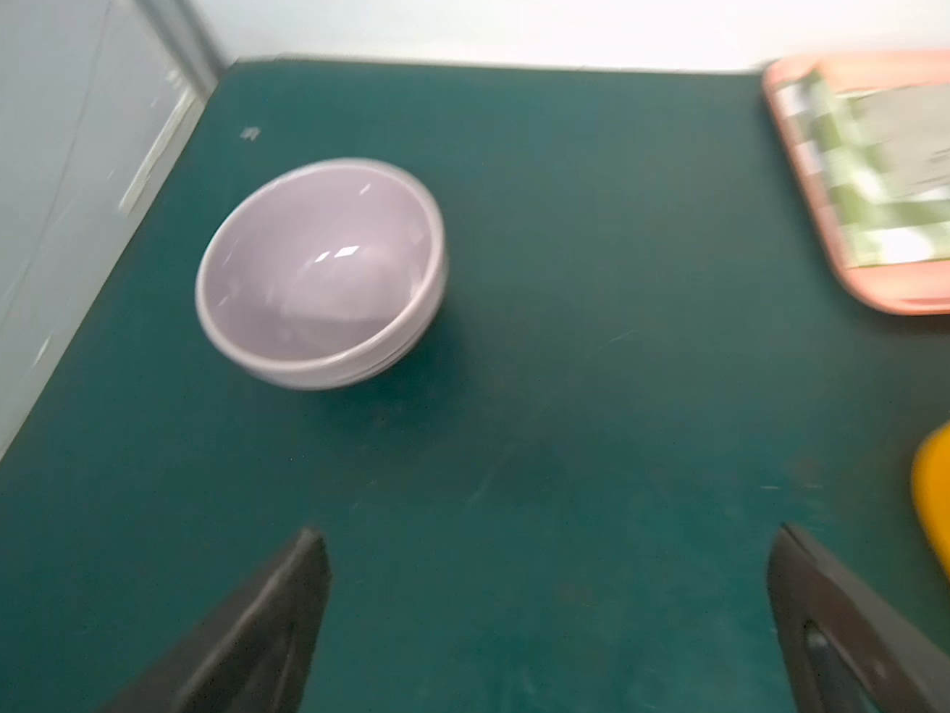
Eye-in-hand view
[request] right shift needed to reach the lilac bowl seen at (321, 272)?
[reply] No
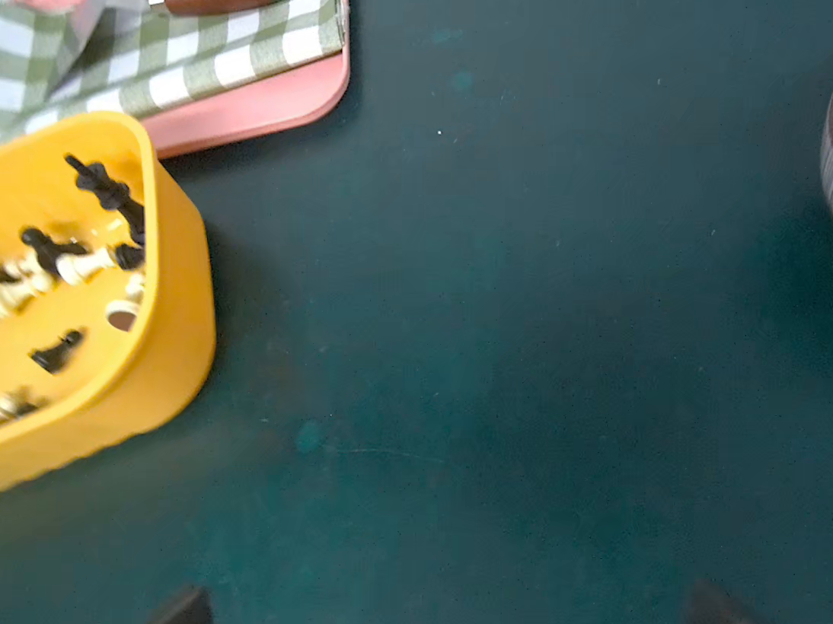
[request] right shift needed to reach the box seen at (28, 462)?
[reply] No
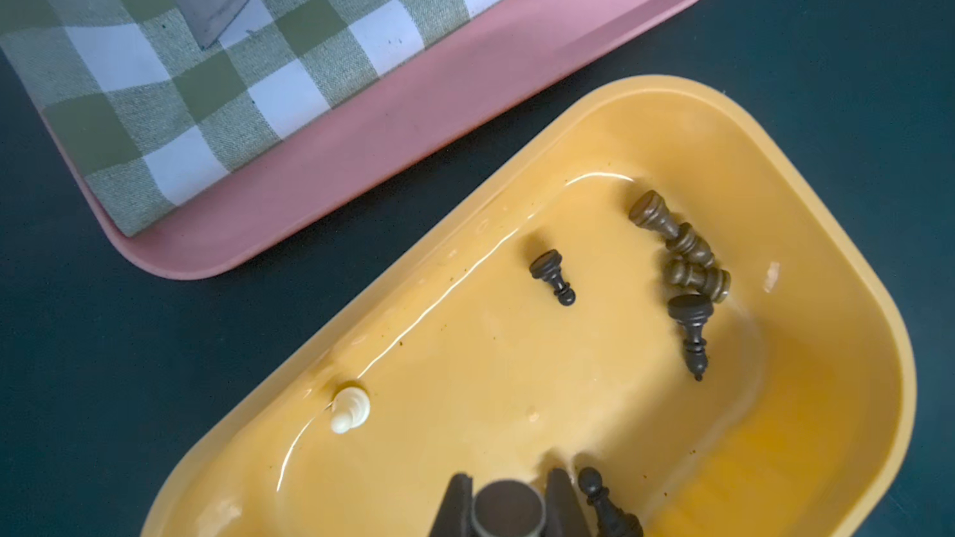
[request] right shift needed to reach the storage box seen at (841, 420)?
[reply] Yes
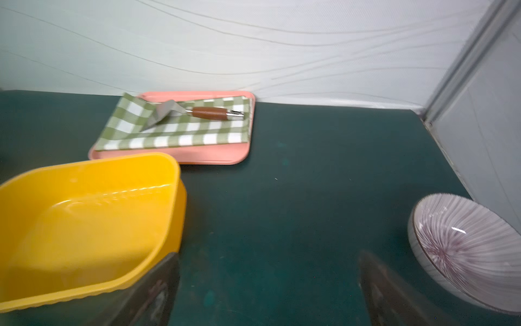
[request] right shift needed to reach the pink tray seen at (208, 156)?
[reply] No
